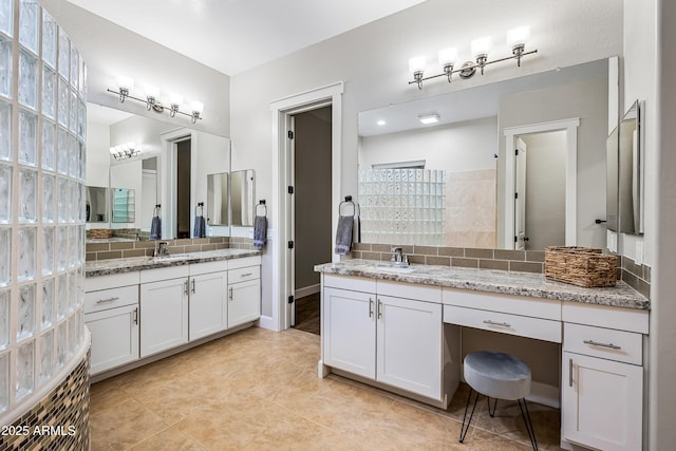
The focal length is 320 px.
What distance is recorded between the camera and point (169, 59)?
3.34 m

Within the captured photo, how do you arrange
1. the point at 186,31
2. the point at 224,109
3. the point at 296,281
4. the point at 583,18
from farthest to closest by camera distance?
1. the point at 296,281
2. the point at 224,109
3. the point at 186,31
4. the point at 583,18

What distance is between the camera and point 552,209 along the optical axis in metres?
2.13

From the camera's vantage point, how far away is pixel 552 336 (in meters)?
1.65

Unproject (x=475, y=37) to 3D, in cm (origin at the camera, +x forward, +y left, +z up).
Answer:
(238, -103, 141)

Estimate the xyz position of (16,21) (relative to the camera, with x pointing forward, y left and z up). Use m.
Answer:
(1.03, 1.04, 0.66)

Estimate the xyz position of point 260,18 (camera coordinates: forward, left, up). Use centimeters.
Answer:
(281, 69, 183)

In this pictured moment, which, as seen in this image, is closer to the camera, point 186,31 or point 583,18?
point 583,18

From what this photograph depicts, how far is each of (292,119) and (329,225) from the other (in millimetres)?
2454

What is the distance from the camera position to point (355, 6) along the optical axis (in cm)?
266

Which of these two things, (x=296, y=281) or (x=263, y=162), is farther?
(x=296, y=281)

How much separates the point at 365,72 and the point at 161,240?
260cm

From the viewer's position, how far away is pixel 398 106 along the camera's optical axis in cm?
270

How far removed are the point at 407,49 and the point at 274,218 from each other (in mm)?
2082

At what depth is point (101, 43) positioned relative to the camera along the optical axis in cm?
281

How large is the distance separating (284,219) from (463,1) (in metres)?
2.51

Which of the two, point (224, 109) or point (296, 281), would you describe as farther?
point (296, 281)

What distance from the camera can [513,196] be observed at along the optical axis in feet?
7.42

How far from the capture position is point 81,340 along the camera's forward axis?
152 cm

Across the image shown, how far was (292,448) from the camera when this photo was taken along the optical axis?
1734mm

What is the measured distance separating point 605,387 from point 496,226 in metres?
1.11

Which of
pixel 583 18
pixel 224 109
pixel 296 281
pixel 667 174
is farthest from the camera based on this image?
pixel 296 281

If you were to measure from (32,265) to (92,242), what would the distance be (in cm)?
189
